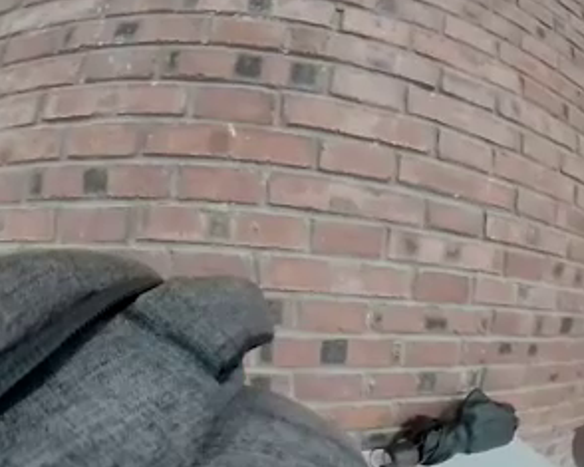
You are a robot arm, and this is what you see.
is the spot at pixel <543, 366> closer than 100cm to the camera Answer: yes
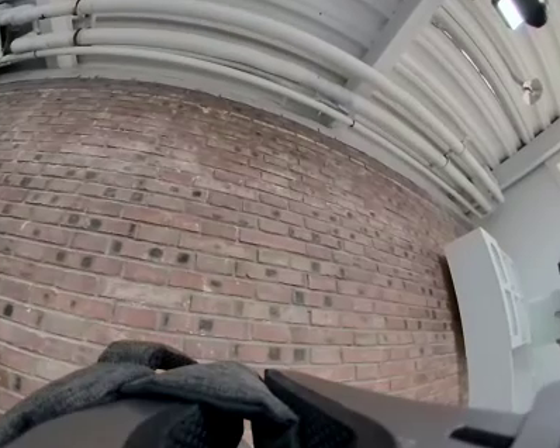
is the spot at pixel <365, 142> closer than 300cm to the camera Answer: yes
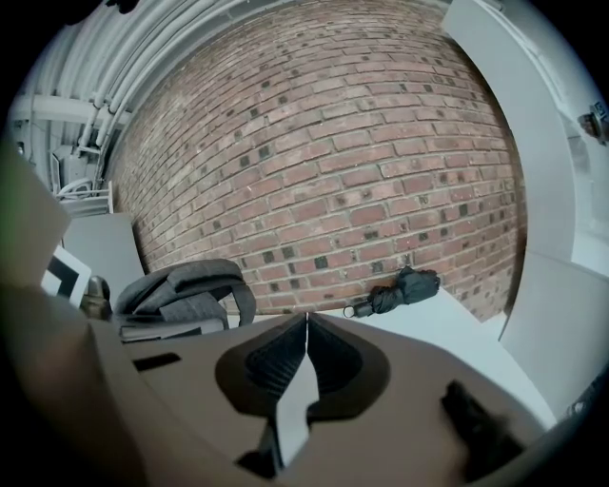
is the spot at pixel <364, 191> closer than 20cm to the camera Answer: no
